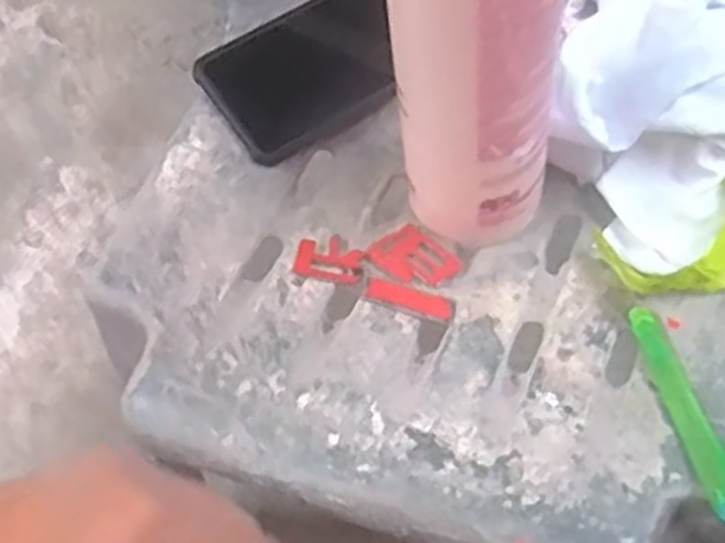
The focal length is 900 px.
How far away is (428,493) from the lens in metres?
0.423

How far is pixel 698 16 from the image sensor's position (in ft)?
1.599

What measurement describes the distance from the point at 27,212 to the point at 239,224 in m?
0.581

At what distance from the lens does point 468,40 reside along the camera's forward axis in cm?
38.1

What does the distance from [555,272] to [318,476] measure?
0.578ft

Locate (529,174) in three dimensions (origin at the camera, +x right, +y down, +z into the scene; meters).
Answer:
(0.089, -0.051, 0.477)

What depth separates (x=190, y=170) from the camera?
531mm

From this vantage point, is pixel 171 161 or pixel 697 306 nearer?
pixel 697 306

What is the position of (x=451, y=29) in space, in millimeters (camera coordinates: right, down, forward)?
(38, -103, 380)

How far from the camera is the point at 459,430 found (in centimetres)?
44.1

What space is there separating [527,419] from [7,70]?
0.924m

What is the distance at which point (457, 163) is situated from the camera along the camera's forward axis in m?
0.459

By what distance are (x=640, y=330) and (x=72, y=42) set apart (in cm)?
91.9

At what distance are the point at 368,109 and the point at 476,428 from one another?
22.1cm

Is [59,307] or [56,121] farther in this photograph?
[56,121]

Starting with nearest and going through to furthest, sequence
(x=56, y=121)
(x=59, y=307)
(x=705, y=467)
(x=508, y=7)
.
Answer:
1. (x=508, y=7)
2. (x=705, y=467)
3. (x=59, y=307)
4. (x=56, y=121)

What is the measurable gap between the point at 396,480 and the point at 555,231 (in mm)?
181

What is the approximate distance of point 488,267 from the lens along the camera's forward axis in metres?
0.509

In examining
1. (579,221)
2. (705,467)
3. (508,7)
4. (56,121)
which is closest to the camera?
(508,7)

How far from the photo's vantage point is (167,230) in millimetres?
509

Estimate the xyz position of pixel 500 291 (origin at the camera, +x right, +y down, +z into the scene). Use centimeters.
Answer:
(7.7, 1.1, 49.8)

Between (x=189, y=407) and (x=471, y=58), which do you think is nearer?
(x=471, y=58)

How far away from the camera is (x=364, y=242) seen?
52.2cm
